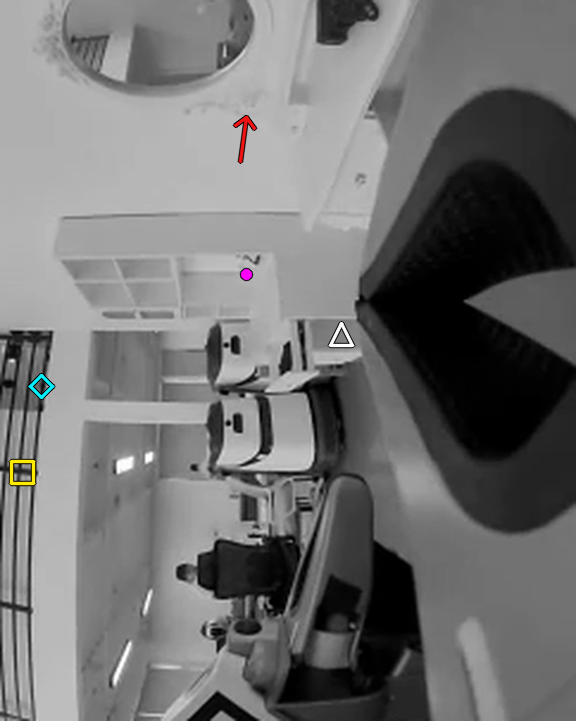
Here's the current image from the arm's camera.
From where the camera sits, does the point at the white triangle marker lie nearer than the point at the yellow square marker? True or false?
True
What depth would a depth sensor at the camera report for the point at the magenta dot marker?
Approximately 2.21 metres
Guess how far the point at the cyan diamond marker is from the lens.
Approximately 3.10 metres
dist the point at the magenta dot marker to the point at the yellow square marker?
Approximately 2.84 metres
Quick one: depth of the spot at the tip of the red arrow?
Approximately 1.11 metres
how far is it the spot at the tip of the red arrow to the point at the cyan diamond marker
Approximately 3.28 metres
